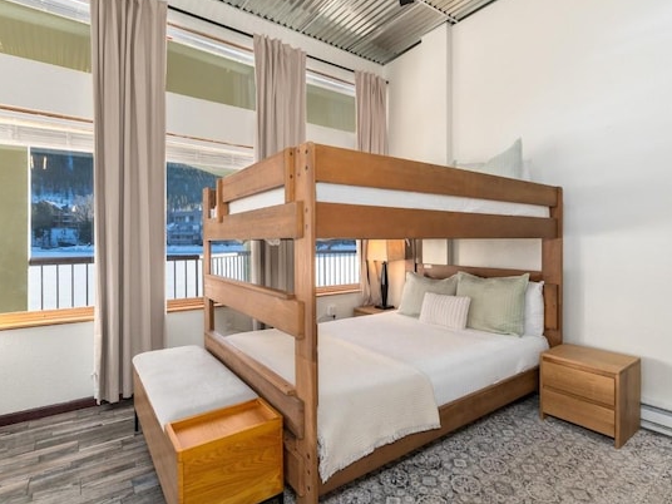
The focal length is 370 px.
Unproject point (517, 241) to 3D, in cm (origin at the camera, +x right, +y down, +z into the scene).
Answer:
(156, -9, 313)

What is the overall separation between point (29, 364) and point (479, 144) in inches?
156

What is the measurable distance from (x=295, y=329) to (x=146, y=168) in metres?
2.06

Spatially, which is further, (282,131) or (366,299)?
(366,299)

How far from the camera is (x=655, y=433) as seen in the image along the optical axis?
229cm

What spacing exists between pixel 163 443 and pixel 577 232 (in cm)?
294

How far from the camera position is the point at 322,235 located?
157cm

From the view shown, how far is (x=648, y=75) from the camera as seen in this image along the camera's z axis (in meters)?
2.33

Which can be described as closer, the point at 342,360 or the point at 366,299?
the point at 342,360

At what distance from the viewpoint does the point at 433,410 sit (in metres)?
1.93

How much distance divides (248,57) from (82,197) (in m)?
1.90

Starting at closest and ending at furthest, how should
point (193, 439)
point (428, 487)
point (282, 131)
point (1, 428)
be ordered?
point (193, 439) → point (428, 487) → point (1, 428) → point (282, 131)

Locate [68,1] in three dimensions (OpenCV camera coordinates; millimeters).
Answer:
(-1938, -1819, 2812)

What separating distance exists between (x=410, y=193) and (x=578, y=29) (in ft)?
6.91

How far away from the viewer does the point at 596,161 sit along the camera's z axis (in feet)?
8.58

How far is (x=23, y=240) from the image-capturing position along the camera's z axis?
2866mm

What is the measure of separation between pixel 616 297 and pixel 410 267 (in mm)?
1914

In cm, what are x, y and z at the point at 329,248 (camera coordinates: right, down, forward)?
(-7, -4, 464)

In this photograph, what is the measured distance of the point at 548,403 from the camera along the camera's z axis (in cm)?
241

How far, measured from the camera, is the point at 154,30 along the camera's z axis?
2.95m

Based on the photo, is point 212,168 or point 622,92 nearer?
point 622,92

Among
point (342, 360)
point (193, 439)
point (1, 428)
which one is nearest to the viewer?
point (193, 439)

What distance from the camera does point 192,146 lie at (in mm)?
3371
